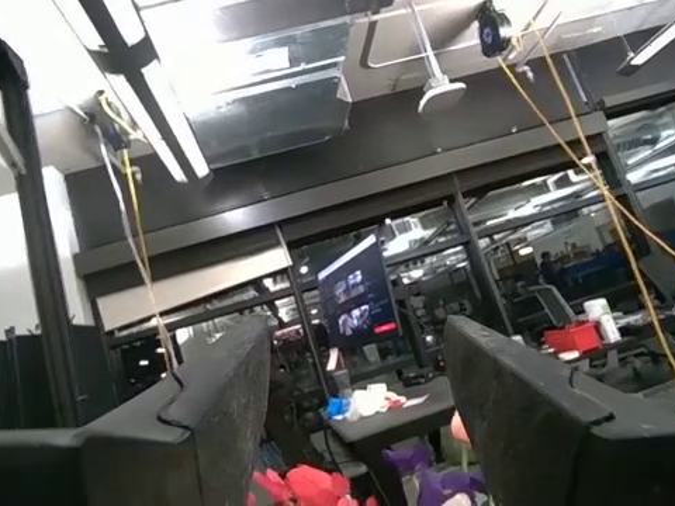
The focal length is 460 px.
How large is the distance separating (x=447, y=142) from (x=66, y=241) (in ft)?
10.492

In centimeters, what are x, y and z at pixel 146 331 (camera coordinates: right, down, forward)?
(-150.4, 61.6, 353.3)

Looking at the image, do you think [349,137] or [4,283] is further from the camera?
[349,137]

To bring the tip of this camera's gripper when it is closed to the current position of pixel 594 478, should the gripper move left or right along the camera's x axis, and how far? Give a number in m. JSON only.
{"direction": "right", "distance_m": 0.026}

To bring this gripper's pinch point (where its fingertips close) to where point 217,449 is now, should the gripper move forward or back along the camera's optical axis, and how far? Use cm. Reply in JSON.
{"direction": "back", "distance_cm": 4.3}

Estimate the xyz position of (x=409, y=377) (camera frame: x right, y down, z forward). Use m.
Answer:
(0.257, 0.446, 1.643)

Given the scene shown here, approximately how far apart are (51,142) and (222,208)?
53.06 inches

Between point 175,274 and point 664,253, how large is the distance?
3.855 meters

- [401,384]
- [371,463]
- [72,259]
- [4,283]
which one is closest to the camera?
[371,463]

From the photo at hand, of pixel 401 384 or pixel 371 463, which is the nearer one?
pixel 371 463

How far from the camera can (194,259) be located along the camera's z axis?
365.6 centimetres

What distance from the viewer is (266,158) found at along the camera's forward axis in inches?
148.22

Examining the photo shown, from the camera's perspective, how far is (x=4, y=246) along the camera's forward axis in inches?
124.09

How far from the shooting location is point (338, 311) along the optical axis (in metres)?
1.631

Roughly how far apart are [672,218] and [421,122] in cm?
252.5

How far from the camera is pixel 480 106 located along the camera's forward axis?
4009mm

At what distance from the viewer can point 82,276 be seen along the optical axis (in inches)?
136.56

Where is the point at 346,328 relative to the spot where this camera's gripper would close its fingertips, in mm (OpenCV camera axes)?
(23, 241, 1471)

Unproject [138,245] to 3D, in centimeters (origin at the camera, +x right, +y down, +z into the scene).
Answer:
(-157.2, -6.0, 353.7)

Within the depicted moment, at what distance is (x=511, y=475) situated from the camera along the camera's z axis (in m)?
0.078

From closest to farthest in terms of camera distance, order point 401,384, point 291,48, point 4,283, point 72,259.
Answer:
point 401,384 < point 291,48 < point 4,283 < point 72,259

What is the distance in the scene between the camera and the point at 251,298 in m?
3.720

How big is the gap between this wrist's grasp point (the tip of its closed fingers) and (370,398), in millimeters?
1364

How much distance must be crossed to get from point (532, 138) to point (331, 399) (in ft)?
10.897

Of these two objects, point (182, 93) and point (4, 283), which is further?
point (4, 283)

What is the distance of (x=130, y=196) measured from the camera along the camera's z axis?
358.6cm

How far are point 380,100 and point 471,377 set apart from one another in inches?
160.78
